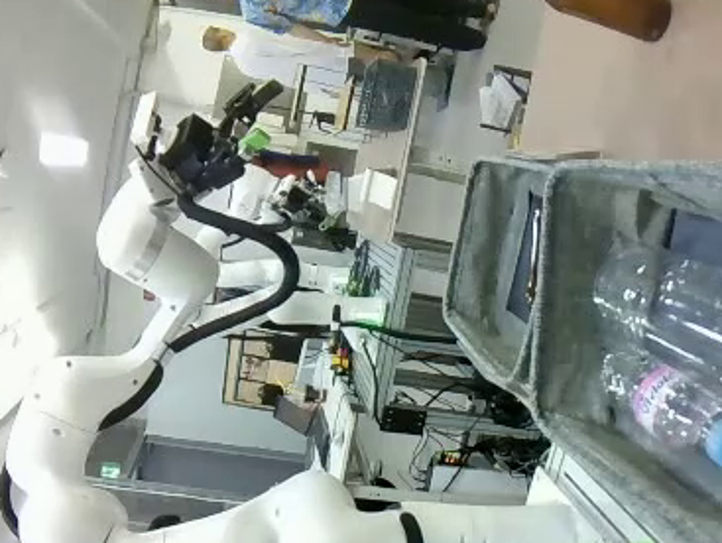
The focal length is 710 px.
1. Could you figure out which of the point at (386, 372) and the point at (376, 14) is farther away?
point at (376, 14)
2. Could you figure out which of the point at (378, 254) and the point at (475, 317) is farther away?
point at (378, 254)
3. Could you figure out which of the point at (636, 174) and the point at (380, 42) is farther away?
point at (380, 42)
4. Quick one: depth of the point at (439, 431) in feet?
8
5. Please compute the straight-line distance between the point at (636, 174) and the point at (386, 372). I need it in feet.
6
